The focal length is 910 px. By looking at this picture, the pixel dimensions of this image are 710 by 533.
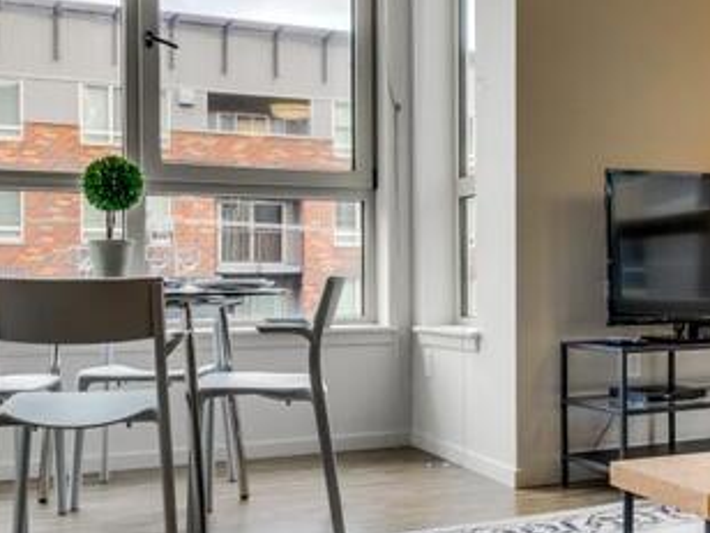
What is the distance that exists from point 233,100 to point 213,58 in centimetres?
20

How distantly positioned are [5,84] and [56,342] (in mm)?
1966

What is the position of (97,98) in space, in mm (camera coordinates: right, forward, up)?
(-1093, 4067, 716)

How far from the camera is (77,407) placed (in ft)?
8.17

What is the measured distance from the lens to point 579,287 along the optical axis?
3.56 meters

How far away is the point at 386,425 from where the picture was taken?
4294 mm

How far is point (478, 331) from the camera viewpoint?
12.3 feet

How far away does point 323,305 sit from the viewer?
2834 millimetres

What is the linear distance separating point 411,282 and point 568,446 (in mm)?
1228

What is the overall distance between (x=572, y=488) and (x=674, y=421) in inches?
20.6

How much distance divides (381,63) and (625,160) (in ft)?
4.46

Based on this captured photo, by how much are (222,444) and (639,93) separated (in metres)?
2.32

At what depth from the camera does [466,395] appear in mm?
3837

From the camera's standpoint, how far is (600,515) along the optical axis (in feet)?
9.63

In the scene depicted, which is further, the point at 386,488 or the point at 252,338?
the point at 252,338

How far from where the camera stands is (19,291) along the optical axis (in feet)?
7.68

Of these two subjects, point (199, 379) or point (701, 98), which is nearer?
point (199, 379)

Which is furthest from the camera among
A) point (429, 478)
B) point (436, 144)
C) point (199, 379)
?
point (436, 144)

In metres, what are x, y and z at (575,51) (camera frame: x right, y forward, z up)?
(0.87, 3.57, 0.84)

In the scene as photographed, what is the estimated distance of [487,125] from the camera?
12.1 feet

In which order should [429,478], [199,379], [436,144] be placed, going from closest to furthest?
1. [199,379]
2. [429,478]
3. [436,144]

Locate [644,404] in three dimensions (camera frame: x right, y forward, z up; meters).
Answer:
(1.08, 3.28, -0.51)
